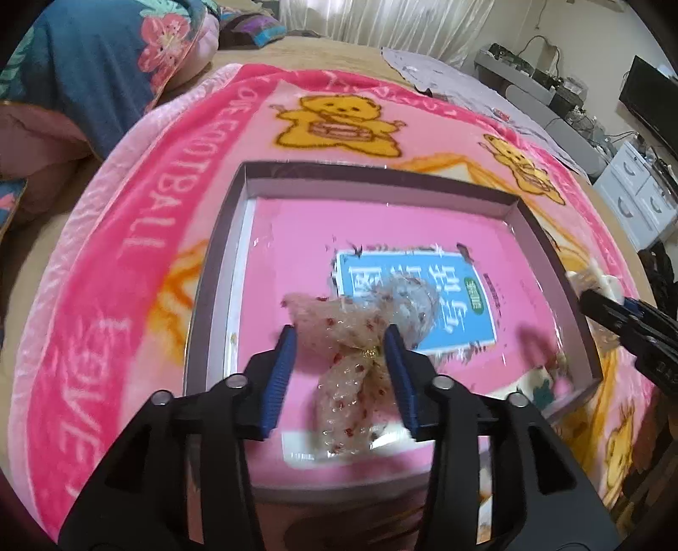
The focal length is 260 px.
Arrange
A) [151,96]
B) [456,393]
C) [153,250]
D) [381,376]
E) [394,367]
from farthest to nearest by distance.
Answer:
[151,96] → [153,250] → [381,376] → [394,367] → [456,393]

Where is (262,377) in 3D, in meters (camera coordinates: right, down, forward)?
(-0.026, 0.036, 0.081)

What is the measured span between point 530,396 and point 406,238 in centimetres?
17.5

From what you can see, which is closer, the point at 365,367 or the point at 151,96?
the point at 365,367

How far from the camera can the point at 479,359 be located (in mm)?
164

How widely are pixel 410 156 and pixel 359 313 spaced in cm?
25.5

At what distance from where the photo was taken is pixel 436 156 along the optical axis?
32.4 cm

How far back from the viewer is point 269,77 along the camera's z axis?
0.365 meters

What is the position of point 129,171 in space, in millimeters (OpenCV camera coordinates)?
(-239, -113, 213)

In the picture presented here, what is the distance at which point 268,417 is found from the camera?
6.7 centimetres

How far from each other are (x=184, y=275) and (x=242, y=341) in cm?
6.9

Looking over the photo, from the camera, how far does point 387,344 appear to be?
0.349 ft

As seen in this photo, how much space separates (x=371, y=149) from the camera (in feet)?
0.977

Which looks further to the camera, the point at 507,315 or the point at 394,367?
the point at 507,315

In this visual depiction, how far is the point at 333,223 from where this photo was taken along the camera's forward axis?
216 mm

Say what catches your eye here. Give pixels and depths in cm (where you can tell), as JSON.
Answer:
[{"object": "blue printed card", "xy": [449, 305], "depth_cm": 18.4}, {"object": "sheer mesh bow", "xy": [360, 339]}, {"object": "shallow rectangular cardboard box", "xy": [216, 254], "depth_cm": 14.9}, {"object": "plush pink fleece blanket", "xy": [140, 237], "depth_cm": 17.8}]

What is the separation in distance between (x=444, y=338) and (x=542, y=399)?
11.5 cm

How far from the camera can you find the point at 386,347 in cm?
10.7
